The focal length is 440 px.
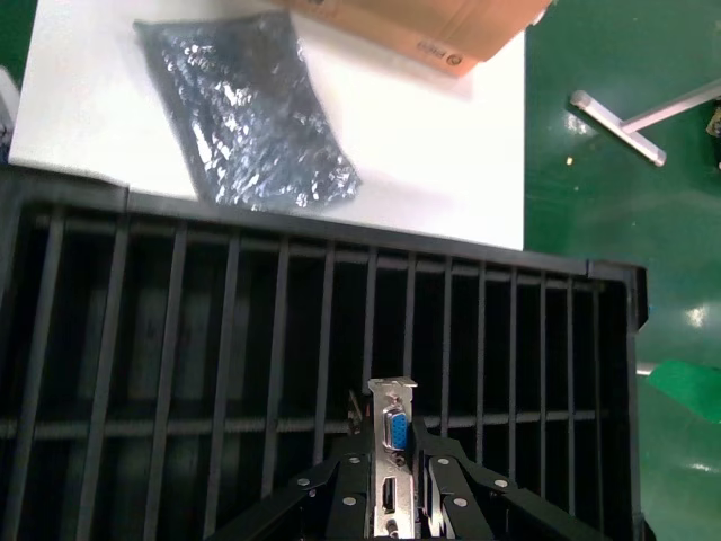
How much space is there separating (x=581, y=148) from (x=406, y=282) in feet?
5.21

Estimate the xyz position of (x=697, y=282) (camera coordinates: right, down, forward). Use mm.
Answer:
(1434, 39, 1868)

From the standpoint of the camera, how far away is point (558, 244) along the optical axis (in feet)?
5.19

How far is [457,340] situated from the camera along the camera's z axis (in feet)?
1.46

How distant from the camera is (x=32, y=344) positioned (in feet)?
0.94

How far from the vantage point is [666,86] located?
193.3 cm

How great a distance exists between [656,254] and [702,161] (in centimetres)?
57.1

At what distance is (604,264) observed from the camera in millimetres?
458

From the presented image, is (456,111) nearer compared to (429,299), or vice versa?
(429,299)

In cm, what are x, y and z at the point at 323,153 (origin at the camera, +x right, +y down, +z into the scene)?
(-4.5, -13.7, 50.7)

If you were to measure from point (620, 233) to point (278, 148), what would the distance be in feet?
5.39

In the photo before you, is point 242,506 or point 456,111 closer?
point 242,506

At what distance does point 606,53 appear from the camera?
5.932 feet

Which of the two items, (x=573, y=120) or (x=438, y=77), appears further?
(x=573, y=120)

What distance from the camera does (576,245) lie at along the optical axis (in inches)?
63.54

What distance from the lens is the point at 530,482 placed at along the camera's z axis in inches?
17.35

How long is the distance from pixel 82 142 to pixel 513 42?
0.59 metres

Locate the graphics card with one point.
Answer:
(393, 433)
